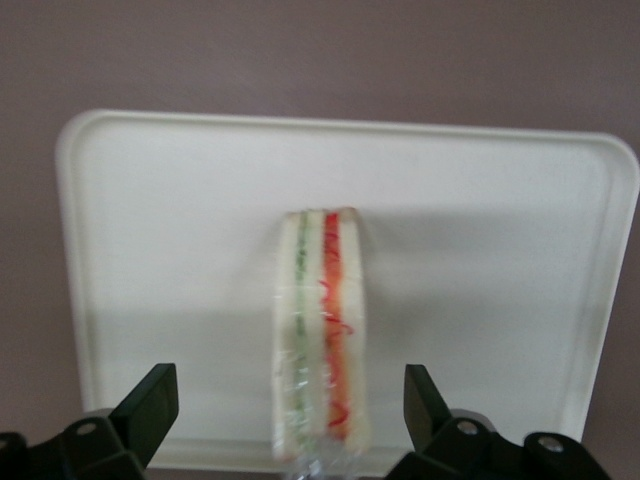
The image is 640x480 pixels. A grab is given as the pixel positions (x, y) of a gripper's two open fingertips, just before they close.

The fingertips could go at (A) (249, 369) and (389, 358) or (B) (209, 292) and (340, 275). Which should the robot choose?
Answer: A

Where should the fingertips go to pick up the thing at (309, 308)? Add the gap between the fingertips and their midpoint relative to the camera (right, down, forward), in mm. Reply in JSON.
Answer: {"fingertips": [[259, 333], [379, 330]], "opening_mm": 69, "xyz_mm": [-2, 50, 223]}

